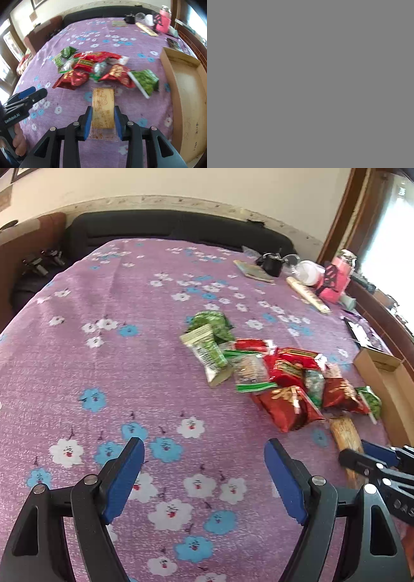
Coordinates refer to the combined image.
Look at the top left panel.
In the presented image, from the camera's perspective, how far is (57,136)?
5.8cm

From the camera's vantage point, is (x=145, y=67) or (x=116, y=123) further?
(x=145, y=67)

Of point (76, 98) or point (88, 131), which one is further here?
point (76, 98)

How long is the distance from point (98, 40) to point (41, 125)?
0.302 meters

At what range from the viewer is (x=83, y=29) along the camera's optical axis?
34.8 centimetres

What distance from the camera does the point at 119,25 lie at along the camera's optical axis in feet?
1.030

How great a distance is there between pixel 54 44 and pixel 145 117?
45.3 centimetres

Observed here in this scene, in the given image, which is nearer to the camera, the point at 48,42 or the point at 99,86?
the point at 99,86

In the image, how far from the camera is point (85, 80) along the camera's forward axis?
0.511 ft

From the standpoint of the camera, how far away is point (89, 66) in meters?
0.166

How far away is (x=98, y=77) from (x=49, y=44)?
0.387 meters

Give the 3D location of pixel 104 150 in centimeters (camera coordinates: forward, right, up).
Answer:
(9.4, 0.3, -9.7)

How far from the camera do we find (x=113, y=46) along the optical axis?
0.712 feet

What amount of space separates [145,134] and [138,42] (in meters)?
0.267

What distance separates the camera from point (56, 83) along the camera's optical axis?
137 millimetres

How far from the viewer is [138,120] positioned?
0.369 ft

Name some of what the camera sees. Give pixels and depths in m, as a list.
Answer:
- tan biscuit pack (103, 102): 0.123 m

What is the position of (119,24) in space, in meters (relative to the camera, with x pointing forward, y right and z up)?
(0.321, 0.089, 0.334)
